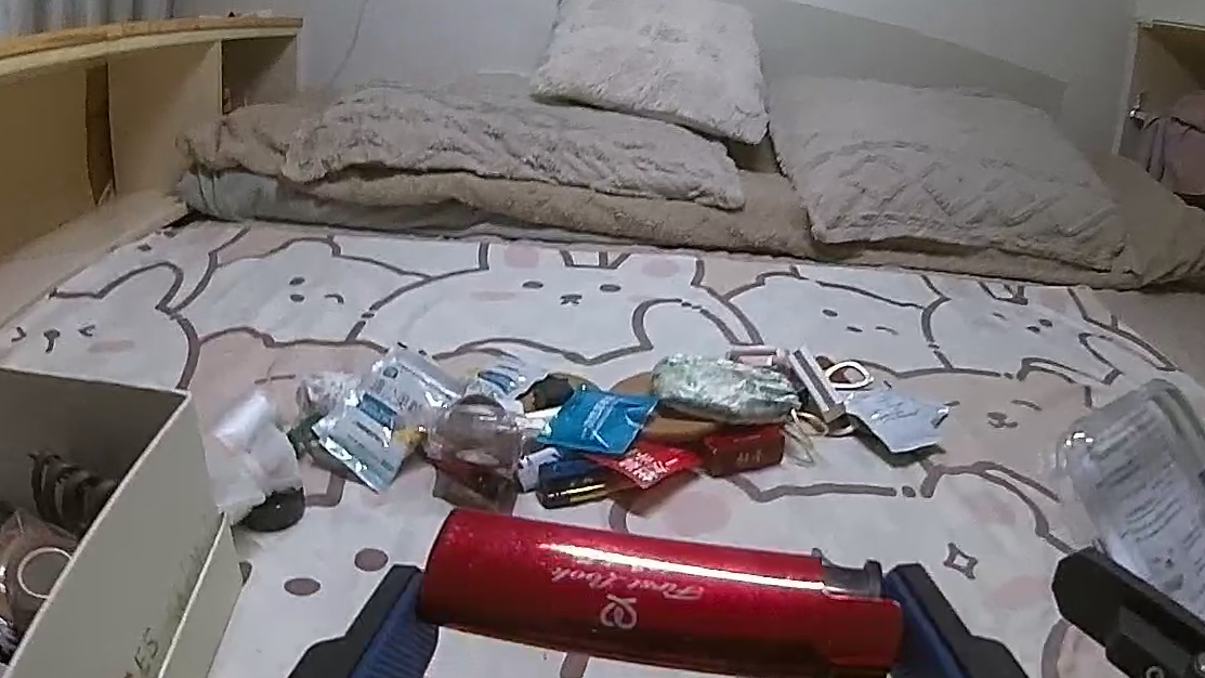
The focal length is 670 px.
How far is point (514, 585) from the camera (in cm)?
10.4
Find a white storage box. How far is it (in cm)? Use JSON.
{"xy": [118, 650], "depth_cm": 17.2}
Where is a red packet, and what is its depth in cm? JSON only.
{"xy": [647, 465], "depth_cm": 42.5}
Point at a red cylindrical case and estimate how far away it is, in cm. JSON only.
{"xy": [654, 601], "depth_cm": 10.2}
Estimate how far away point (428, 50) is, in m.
1.143
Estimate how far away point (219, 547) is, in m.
0.271
